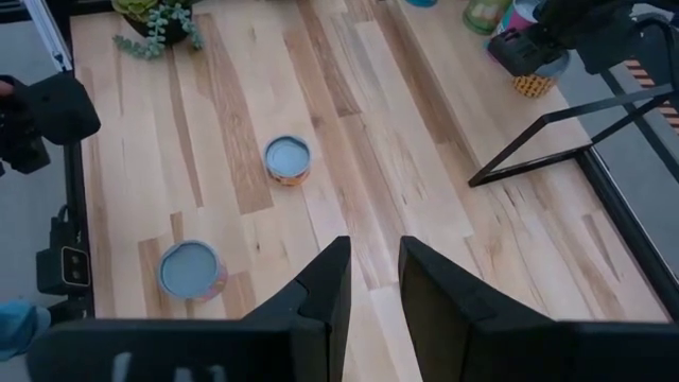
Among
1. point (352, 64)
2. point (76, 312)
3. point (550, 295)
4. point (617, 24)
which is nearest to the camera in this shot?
point (617, 24)

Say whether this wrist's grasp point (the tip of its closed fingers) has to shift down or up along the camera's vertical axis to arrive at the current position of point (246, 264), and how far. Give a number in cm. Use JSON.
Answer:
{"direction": "down", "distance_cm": 7.6}

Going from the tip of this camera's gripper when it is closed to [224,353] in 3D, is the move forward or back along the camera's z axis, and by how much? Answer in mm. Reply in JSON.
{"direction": "back", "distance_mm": 76}

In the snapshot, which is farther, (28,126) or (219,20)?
(219,20)

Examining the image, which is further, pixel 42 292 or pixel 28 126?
pixel 42 292

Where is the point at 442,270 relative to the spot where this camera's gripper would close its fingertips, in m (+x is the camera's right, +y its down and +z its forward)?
(0.012, 0.000, -0.030)

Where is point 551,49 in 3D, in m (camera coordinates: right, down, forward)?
(0.248, -0.172, 0.411)

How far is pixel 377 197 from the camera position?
1.641 ft

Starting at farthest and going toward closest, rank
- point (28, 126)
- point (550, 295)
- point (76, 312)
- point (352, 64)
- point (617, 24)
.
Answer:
point (352, 64), point (550, 295), point (76, 312), point (617, 24), point (28, 126)

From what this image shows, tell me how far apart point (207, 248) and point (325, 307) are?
0.366 meters

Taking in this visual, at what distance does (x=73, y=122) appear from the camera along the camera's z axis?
10.75 inches

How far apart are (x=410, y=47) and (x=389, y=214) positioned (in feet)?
1.053

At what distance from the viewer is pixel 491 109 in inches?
20.73

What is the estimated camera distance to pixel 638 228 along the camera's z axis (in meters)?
0.517

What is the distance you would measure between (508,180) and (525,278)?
0.492 ft

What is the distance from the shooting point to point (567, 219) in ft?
1.719

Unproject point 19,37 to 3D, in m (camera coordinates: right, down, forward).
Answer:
(-0.509, -0.239, 0.529)

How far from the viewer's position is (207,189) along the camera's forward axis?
47.5 cm

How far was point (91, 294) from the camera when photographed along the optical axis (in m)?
0.409

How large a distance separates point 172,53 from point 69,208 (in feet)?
0.923

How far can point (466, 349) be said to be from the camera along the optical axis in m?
0.061

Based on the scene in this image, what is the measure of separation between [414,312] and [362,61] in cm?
56.4

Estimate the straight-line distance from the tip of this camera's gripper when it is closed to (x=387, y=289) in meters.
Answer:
0.365

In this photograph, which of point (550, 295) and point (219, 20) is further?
point (219, 20)

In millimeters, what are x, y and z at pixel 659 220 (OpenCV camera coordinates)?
(1437, 132, 1558)

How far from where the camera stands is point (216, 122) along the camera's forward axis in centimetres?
51.5

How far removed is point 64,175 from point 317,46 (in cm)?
42.6
